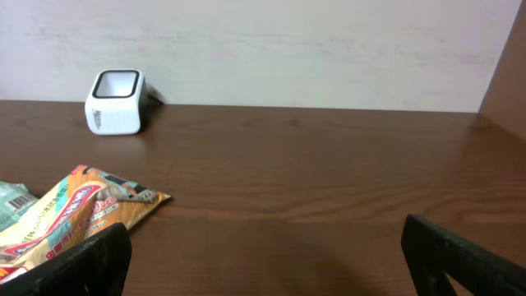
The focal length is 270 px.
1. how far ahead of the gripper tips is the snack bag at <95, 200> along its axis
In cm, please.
15.8 centimeters more.
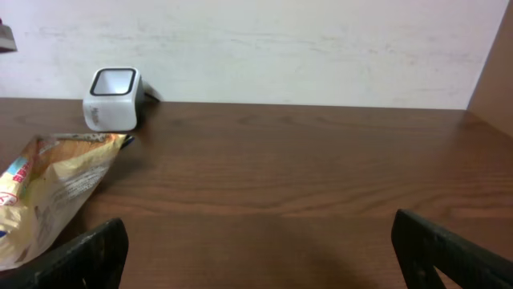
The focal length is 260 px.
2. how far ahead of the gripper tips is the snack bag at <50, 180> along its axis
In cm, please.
15.2 centimeters more.
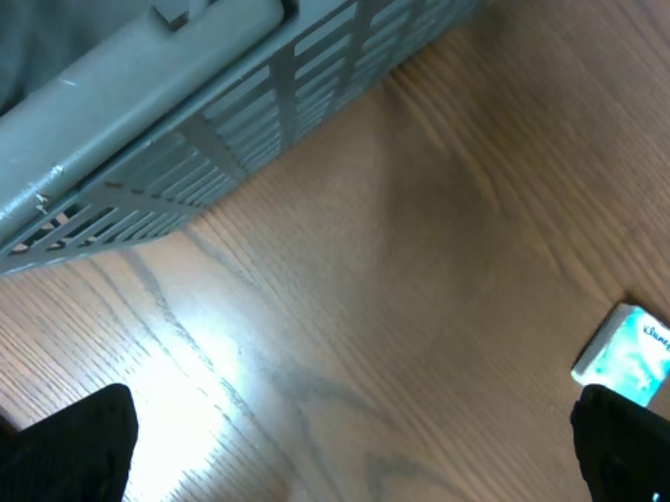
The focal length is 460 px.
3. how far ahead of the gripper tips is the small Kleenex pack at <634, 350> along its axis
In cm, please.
20.8 centimeters more.
